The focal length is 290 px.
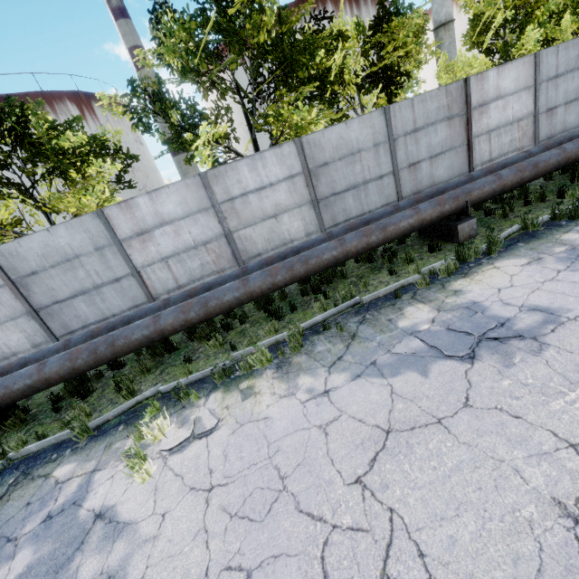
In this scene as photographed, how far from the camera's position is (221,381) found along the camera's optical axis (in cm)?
554

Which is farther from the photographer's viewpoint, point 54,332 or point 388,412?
point 54,332

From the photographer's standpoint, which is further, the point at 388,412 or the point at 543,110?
the point at 543,110

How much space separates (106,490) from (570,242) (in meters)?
9.31

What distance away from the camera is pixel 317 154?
8617 mm

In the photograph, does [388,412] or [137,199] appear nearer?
[388,412]

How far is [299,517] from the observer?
119 inches

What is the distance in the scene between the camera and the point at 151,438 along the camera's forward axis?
15.1ft

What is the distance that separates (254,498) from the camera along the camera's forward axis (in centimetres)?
333

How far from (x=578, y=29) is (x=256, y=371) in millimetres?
22035

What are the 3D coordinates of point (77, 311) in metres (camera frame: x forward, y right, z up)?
(8.37, -6.13, -0.64)

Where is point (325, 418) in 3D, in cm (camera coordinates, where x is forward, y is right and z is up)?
(400, 49, -178)

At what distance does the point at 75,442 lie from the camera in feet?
17.5

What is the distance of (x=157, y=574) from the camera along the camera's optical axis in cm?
297

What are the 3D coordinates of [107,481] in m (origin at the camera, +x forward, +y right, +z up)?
(4.27, -2.69, -2.84)

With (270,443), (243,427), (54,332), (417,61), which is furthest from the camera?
(417,61)

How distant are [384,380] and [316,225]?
6.22 meters

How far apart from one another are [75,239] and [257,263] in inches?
198

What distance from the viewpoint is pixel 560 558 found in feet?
7.14

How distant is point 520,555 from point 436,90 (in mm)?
10907

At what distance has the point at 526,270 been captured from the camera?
18.1ft

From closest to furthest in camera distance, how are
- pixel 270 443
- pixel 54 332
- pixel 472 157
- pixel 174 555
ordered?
pixel 174 555, pixel 270 443, pixel 54 332, pixel 472 157

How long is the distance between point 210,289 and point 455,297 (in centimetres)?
533
